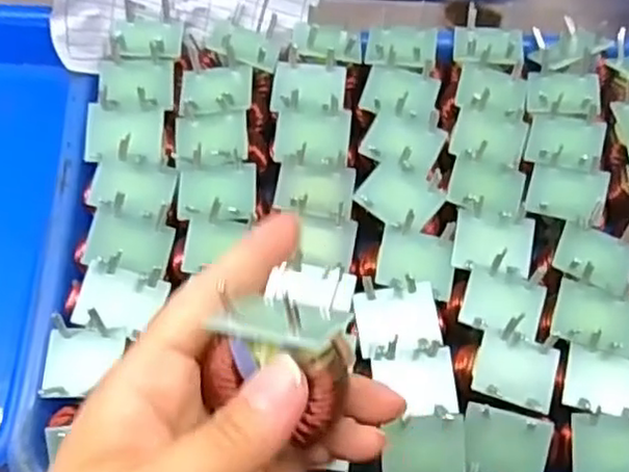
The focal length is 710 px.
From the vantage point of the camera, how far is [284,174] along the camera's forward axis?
33.8cm

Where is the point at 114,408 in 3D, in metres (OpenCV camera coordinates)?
(-0.051, 0.045, 0.184)

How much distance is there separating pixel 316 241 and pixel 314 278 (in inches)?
0.68

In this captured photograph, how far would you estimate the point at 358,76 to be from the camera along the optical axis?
0.38 metres

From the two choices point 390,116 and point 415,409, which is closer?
point 415,409

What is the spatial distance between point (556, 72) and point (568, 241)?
0.10 metres

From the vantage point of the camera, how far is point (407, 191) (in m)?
0.33

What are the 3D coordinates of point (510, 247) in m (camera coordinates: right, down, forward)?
(0.091, 0.006, 0.319)

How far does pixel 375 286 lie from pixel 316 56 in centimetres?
12.7

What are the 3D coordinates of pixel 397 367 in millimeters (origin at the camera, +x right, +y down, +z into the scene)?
(37, 57, 299)

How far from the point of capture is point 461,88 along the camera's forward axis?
357 mm

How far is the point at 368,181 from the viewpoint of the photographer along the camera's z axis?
1.106ft

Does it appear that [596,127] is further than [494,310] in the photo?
Yes

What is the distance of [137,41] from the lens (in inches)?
14.95

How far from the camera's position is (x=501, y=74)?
36.4 cm

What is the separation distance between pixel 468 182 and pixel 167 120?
14.8 cm

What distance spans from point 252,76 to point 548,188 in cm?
15.8

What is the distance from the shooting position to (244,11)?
0.38 m

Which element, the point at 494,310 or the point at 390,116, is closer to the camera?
the point at 494,310

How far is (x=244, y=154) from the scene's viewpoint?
341 millimetres

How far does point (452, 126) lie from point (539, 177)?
0.161ft
